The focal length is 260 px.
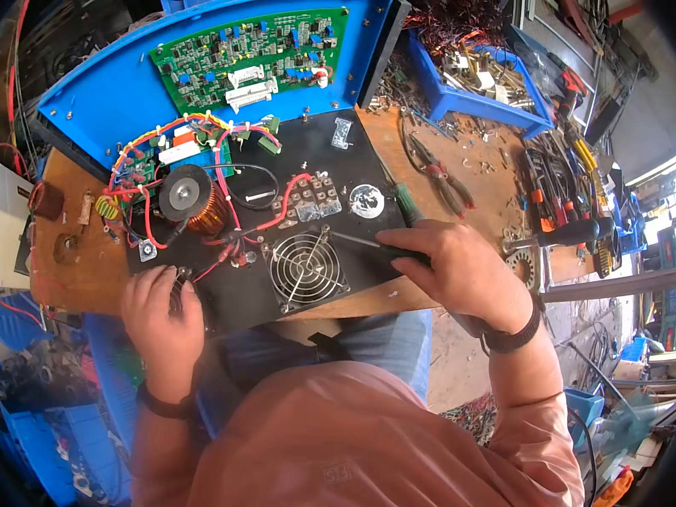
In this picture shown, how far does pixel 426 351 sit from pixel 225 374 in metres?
0.408

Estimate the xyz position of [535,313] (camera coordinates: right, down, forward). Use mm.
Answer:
(196, 60, 198)

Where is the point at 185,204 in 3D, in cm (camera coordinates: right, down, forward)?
(-14.8, -4.7, 21.9)

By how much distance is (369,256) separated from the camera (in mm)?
331

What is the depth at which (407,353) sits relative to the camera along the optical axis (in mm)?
484

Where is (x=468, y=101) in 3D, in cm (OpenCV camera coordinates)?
(23.0, -26.1, 35.6)

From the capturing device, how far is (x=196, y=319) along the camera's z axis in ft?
0.752

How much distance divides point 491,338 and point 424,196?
0.243 metres

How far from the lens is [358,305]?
1.126ft

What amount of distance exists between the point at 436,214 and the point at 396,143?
13.1 cm

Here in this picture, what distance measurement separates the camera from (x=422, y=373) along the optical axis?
19.07 inches

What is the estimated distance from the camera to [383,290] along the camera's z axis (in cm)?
34.7

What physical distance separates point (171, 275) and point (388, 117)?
403 millimetres

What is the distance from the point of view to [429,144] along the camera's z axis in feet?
1.331

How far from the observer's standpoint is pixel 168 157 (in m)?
0.241

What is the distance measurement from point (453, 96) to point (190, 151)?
403 millimetres

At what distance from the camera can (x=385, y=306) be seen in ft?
1.152
